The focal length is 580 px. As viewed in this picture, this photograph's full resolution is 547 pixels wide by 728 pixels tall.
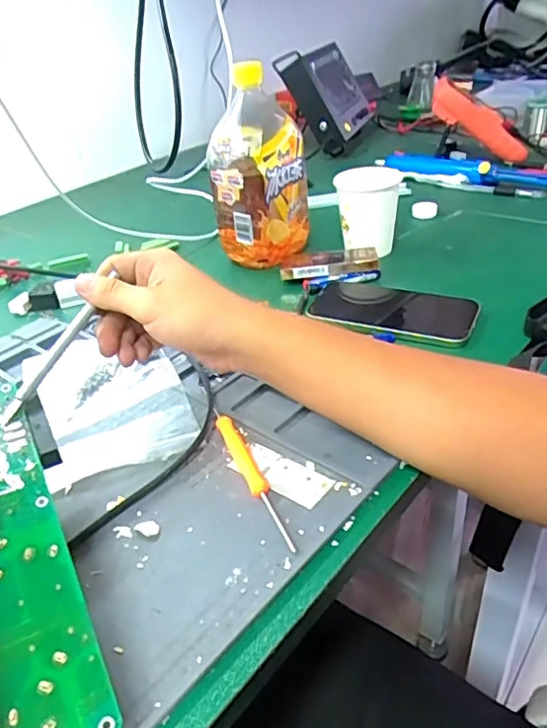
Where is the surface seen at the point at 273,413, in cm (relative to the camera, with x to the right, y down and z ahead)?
(0.0, 3.7, 42.8)

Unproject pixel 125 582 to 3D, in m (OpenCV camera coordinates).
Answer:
(-0.082, 0.122, 0.321)

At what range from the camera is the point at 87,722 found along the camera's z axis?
0.763 feet

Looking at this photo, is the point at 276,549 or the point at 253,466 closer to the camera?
the point at 276,549

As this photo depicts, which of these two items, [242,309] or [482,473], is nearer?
[482,473]

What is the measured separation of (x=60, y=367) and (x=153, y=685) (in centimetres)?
30.1

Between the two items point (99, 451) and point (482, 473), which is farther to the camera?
point (99, 451)

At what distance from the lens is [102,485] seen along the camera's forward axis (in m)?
0.384

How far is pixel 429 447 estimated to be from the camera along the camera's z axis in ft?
1.149

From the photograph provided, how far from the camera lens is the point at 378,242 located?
0.649 meters

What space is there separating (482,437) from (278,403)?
0.153 metres

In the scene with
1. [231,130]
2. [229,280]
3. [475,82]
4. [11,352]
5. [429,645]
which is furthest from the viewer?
[475,82]

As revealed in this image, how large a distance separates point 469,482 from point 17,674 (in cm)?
25.8

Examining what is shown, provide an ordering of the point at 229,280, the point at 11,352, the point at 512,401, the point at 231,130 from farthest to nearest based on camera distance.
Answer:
the point at 229,280
the point at 231,130
the point at 11,352
the point at 512,401

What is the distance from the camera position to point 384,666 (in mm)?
492

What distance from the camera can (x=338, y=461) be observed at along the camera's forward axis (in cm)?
38.3

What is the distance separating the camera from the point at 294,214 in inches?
25.34

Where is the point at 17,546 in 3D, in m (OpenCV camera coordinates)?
(-0.127, 0.090, 0.286)

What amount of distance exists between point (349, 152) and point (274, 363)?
770 millimetres

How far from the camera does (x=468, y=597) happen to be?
1.108 metres

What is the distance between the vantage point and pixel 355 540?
1.081 feet

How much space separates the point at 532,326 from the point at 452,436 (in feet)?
0.636

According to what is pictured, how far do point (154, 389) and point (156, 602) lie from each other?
199 millimetres
